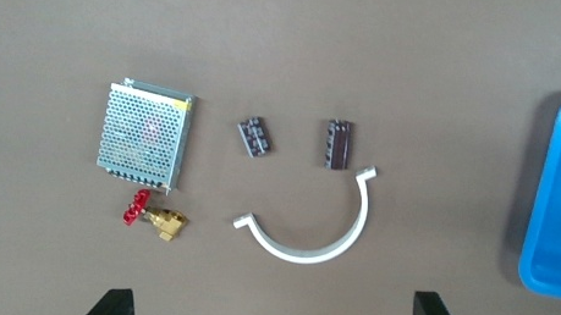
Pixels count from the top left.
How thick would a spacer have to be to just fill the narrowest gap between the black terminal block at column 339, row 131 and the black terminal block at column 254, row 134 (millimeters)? Around 70mm.
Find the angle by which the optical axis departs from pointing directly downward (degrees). Around 12 degrees.
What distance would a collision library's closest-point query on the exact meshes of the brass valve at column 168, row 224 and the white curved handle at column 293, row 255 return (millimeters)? Around 69mm.
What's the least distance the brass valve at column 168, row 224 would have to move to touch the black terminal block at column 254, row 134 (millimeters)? Around 130mm.
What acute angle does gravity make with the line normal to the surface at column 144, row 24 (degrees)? Around 0 degrees.
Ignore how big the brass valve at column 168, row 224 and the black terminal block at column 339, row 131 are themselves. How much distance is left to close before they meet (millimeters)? Around 203mm.
